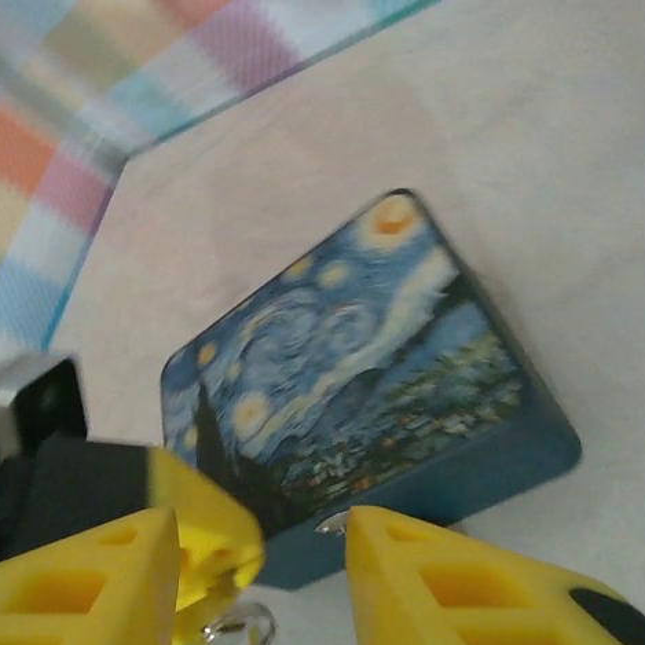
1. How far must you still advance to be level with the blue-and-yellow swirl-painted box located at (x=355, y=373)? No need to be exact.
125 mm
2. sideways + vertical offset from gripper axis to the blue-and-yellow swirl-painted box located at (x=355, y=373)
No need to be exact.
Right 40 mm; down 41 mm
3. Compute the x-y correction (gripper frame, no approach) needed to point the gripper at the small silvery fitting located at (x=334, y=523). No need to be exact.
Right 31 mm; down 89 mm
